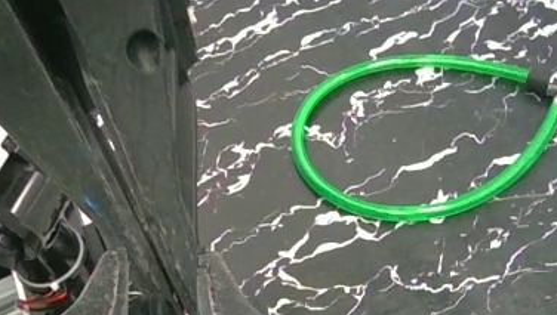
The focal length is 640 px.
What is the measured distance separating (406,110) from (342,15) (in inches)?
5.93

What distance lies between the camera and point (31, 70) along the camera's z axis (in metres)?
0.133

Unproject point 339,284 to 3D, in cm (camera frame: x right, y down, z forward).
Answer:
(4.7, 10.2, 52.2)

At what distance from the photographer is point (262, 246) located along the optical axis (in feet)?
1.812

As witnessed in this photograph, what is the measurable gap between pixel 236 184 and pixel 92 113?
0.449 metres

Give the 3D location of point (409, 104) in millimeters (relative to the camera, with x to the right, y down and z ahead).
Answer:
(118, -49, 627)

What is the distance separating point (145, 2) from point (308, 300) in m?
0.412

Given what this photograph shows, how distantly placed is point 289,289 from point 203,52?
0.305 metres

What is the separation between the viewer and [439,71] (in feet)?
2.118

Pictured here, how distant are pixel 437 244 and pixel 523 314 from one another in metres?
0.079

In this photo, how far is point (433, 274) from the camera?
20.44 inches

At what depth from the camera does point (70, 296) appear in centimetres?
54.2

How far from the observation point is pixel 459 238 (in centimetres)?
53.5

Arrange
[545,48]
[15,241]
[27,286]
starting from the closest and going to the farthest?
[15,241] → [27,286] → [545,48]

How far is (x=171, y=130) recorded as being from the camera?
0.151 meters

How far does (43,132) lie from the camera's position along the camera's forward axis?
0.141 m

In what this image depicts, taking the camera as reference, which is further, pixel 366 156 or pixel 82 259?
pixel 366 156

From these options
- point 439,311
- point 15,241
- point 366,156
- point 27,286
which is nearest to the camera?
point 15,241

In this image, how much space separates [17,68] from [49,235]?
1.283 ft

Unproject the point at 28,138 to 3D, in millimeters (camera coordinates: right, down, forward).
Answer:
(-57, -5, 141)

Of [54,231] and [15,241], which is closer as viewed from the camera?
[15,241]

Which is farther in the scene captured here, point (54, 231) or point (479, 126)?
point (479, 126)

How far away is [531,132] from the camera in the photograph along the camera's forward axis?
58.8 centimetres
